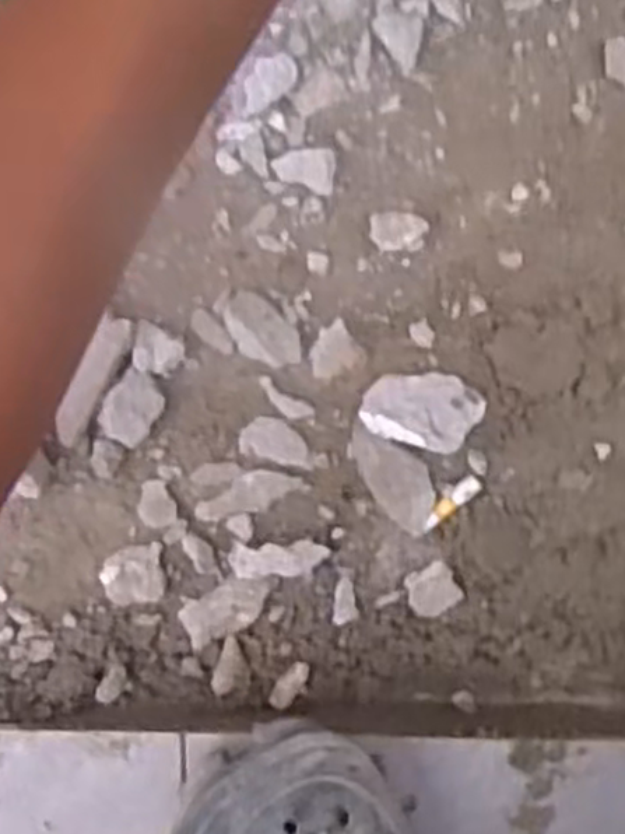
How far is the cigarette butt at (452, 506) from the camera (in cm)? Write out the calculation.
Endpoints: (422, 529), (482, 482)
Physical span ~ 3.4 cm
Apparent span = sqrt((482 - 422)**2 + (529 - 482)**2) = 76 px
Focal length ~ 1040 px
Distance from the camera = focal length * physical span / apparent span = 1040 * 3.4 / 76 = 46.5 cm
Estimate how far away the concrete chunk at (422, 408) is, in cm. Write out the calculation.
Endpoints: (365, 391), (479, 423)
Physical span ~ 5.3 cm
Apparent span = sqrt((479 - 365)**2 + (423 - 391)**2) = 118 px
Distance from the camera = focal length * physical span / apparent span = 1040 * 5.3 / 118 = 46.7 cm
